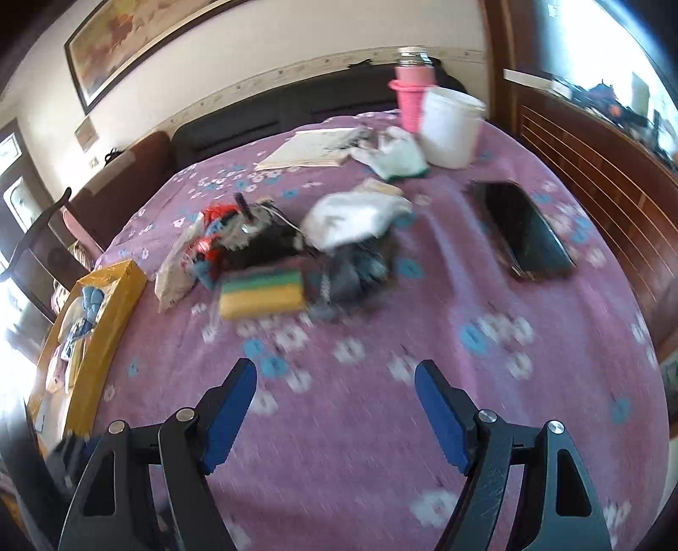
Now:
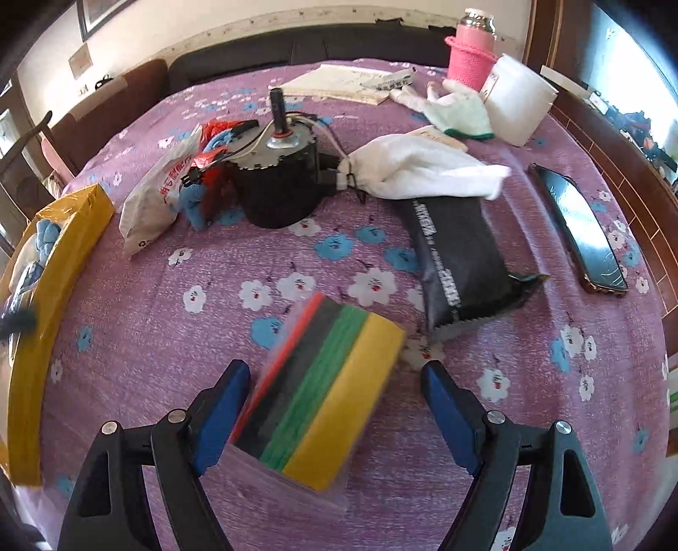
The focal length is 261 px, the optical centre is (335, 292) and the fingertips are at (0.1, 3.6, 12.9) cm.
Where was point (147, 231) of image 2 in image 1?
[175, 293]
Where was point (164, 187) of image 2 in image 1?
[183, 261]
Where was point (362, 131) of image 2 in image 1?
[321, 195]
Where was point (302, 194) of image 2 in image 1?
[272, 257]
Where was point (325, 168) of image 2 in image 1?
[286, 235]
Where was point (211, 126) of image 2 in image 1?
[210, 211]
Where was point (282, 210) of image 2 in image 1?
[261, 269]
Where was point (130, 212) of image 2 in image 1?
[161, 281]
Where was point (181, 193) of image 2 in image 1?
[195, 266]
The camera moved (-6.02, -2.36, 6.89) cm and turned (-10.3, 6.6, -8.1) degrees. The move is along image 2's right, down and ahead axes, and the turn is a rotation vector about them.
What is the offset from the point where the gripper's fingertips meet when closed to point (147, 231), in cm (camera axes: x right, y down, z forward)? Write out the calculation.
In image 1: (175, 293)
Lens distortion: too large to triangulate
Depth ~ 15.8 cm
Right of the camera ~ -14.4 cm
Down from the camera ~ -4.6 cm
Offset = (right, down, depth) - fingertips = (-14.4, -4.6, 15.8) - (0.1, 3.6, 12.9) = (-14.5, -8.2, 2.9) cm
Between the fingers? no
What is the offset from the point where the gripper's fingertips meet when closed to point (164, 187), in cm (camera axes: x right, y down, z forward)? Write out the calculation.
In image 1: (183, 261)
Lens distortion: too large to triangulate
Depth ~ 15.1 cm
Right of the camera ~ -12.7 cm
Down from the camera ~ -7.7 cm
Offset = (right, down, depth) - fingertips = (-12.7, -7.7, 15.1) - (0.1, 3.6, 12.9) = (-12.8, -11.3, 2.2) cm
Between the fingers? no
